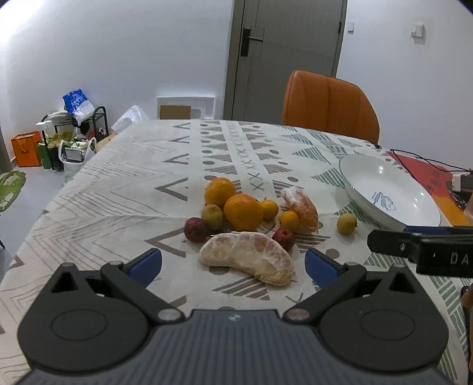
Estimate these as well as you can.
Question: Depth comparison between the green fruit at <212, 214> and the bowl at <388, 194>: which is farther?
[A] the green fruit
[B] the bowl
Answer: B

Question: Would you mind estimating how wide the peeled segment at <253, 253> is?
[A] 12.7 cm
[B] 7.0 cm
[C] 22.9 cm
[D] 3.9 cm
Answer: D

Question: Can you estimate how wide the green fruit at <212, 214> actually is?
[A] 2.1 cm
[B] 3.2 cm
Answer: A

Question: How far away does the peeled segment at <253, 253> sit from the point where this was shot?
[A] 35.7 cm
[B] 19.8 cm
Answer: B

